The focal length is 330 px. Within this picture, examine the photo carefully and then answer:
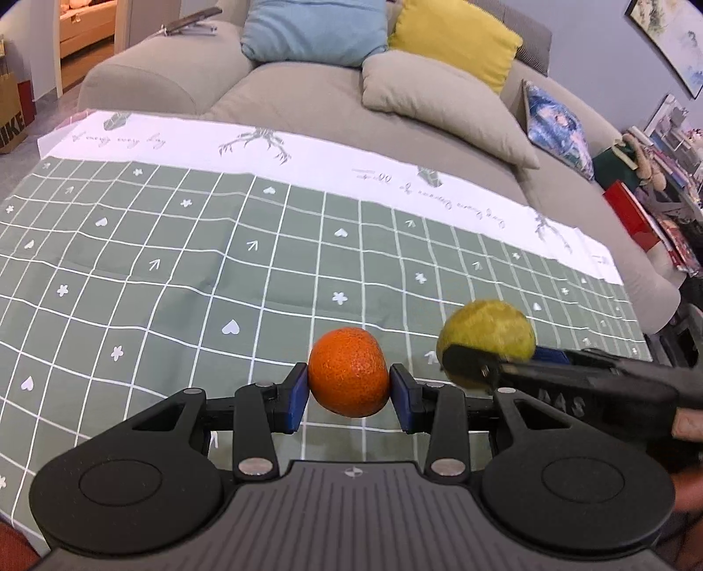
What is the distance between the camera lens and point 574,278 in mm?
506

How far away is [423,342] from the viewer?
1.056ft

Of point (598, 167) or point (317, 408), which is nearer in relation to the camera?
point (317, 408)

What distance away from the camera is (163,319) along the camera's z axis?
250 millimetres

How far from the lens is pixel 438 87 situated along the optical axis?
2.108ft

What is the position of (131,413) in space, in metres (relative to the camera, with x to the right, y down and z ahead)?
(-0.168, 0.093, 0.194)

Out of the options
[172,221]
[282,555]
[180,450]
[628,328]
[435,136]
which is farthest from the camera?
[435,136]

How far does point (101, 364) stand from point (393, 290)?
0.30 metres

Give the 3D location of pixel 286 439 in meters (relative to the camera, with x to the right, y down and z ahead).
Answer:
(-0.051, 0.114, 0.231)

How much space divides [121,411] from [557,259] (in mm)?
662

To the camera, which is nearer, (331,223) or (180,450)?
(180,450)

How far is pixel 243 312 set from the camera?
28.3 centimetres

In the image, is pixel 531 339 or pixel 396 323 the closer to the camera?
pixel 531 339

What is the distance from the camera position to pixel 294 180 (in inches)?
16.59

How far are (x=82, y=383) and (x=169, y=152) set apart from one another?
0.34 metres

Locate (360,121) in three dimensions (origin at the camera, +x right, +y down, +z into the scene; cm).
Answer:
(1.6, -34.1, 59.3)

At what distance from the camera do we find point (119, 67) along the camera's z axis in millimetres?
413

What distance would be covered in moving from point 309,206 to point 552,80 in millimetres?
1342

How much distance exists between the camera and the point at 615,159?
3.015 ft

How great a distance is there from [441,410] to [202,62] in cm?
79.1

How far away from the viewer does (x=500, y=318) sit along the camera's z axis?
194 mm

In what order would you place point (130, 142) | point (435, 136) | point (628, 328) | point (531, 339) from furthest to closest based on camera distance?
point (435, 136)
point (628, 328)
point (130, 142)
point (531, 339)

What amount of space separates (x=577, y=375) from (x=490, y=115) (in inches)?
29.27
